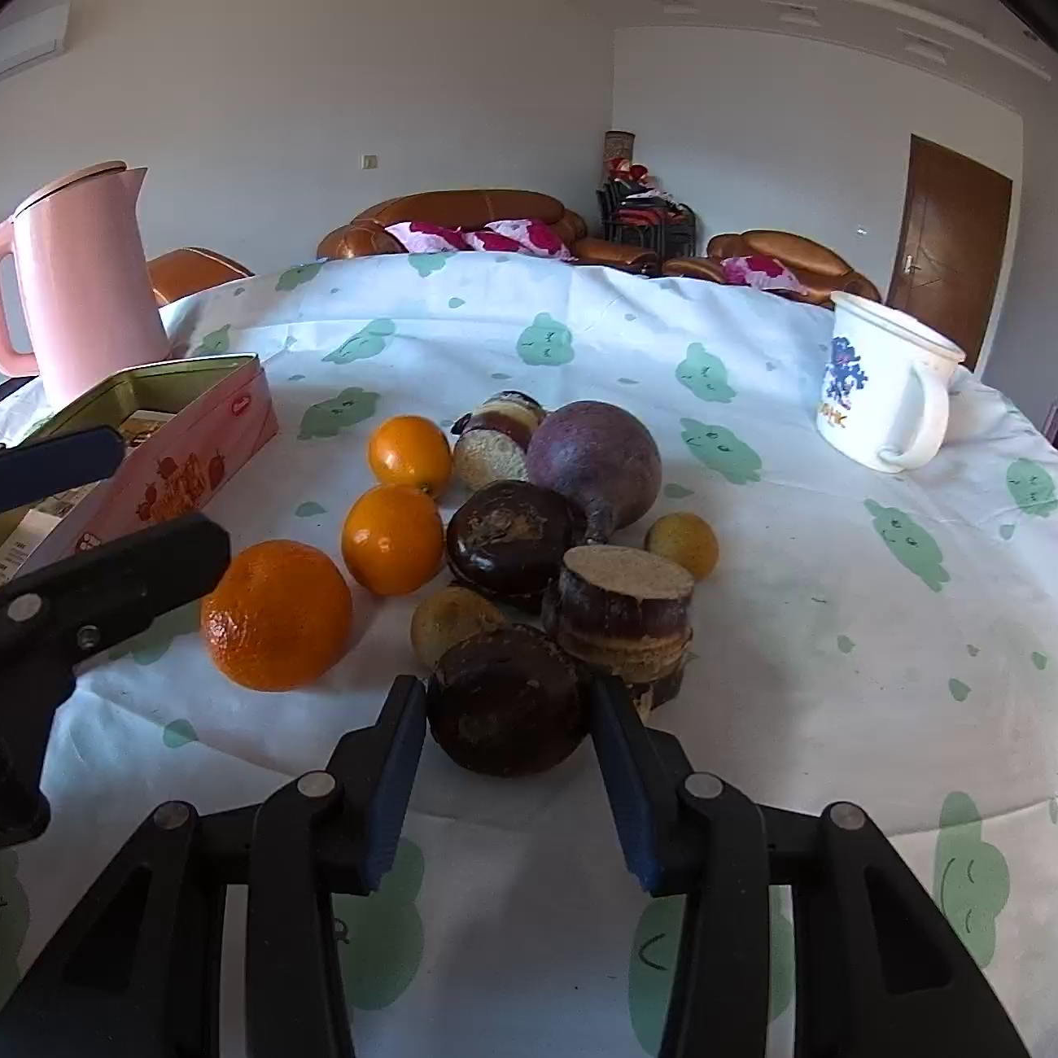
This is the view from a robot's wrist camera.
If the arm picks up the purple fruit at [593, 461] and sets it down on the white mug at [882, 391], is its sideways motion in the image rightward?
yes
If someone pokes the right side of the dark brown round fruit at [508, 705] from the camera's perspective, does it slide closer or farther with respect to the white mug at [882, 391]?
farther
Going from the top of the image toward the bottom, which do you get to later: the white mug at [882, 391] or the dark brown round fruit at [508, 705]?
the dark brown round fruit
